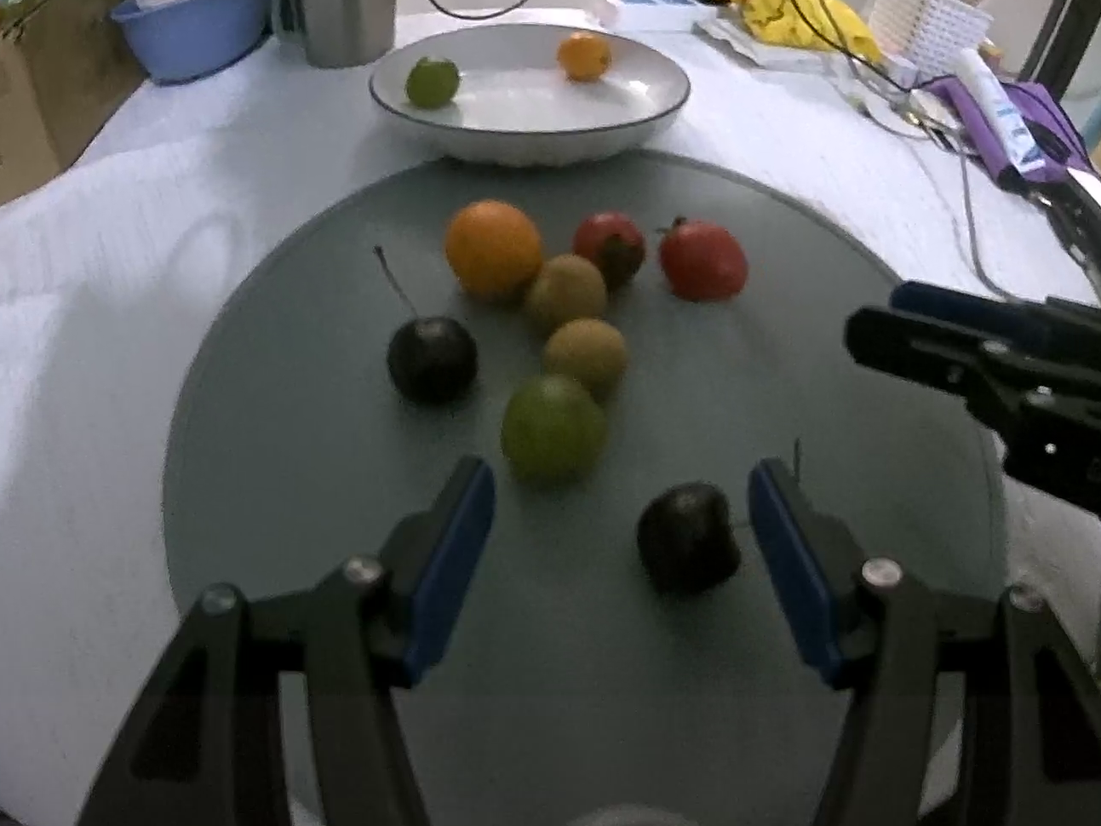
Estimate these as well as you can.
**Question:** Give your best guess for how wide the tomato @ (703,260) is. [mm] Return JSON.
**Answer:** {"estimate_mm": 33}

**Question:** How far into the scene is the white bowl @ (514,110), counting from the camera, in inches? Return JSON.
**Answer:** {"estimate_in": 10.7}

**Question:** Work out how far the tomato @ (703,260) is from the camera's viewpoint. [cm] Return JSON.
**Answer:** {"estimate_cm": 18.3}

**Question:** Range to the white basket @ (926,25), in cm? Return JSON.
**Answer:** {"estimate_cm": 37.0}

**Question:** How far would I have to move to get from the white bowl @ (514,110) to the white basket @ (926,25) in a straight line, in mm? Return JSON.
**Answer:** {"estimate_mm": 408}

